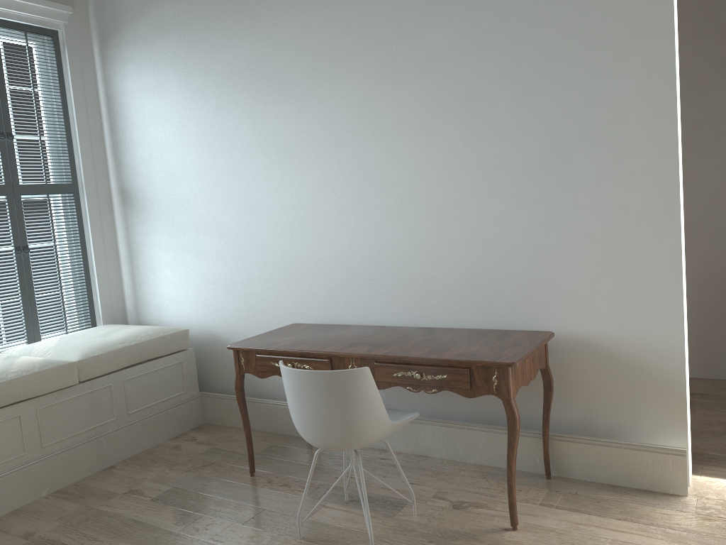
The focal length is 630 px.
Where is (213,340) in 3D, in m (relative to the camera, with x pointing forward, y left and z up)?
(3.97, 0.94, -0.43)

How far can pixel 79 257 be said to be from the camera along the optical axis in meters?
4.15

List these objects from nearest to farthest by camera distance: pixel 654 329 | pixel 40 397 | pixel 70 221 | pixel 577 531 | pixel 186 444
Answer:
1. pixel 577 531
2. pixel 654 329
3. pixel 40 397
4. pixel 186 444
5. pixel 70 221

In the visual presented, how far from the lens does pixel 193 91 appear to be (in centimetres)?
377

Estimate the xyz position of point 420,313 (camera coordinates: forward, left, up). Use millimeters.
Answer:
(3169, -288, -205)

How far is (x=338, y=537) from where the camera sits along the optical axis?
2452 mm

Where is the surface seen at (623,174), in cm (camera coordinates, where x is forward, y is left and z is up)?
(259, -107, 40)

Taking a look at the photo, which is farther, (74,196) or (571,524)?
(74,196)

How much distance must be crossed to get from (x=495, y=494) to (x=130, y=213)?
295 cm

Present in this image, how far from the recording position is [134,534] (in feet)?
8.57

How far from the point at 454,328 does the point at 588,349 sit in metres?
0.60

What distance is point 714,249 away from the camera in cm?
387

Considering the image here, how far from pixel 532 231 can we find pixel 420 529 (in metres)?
1.35

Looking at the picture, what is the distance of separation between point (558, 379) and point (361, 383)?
42.9 inches

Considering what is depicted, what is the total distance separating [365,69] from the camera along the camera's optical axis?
3.14 metres

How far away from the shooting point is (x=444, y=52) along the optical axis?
2917 mm

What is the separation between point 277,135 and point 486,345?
1706 millimetres

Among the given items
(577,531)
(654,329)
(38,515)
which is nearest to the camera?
(577,531)

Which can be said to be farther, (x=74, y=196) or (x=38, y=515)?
(x=74, y=196)

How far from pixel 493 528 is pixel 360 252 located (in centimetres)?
149

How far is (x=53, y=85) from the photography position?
3.97 m

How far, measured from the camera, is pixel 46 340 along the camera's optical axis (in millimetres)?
3751

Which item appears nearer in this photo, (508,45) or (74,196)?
(508,45)
